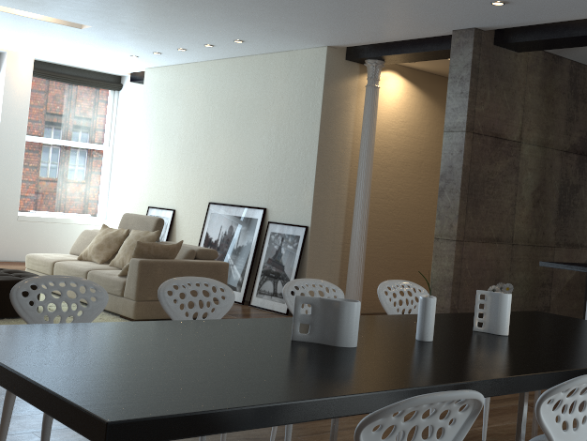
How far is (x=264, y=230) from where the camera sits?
32.2ft

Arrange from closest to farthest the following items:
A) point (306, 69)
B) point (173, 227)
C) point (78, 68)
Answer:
point (306, 69) → point (173, 227) → point (78, 68)

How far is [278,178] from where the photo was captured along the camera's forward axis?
31.7 feet

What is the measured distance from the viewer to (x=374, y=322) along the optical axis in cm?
378

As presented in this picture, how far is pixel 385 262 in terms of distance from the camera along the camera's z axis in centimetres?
998

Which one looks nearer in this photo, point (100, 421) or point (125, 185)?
point (100, 421)

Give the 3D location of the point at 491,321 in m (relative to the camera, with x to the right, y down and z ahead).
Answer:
(0.89, 0.45, 3.75)

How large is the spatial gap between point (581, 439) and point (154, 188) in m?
9.79

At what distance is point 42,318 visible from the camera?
3.48m

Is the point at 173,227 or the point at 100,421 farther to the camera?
the point at 173,227

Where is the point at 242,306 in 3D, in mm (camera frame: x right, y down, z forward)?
(-581, 975, 9566)

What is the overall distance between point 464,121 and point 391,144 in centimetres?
234

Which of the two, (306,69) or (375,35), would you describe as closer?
(375,35)

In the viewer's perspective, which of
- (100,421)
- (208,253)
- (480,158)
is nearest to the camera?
(100,421)

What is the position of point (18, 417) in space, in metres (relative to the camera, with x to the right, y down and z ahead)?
(-1.42, 1.01, 4.40)

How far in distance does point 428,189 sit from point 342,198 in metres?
1.46

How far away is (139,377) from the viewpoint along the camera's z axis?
2.27m

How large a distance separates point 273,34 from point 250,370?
6741mm

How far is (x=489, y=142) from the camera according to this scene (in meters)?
7.82

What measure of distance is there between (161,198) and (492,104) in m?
5.40

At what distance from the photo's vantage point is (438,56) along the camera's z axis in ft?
28.2

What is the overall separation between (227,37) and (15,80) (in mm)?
4313

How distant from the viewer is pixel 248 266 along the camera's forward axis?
978 cm
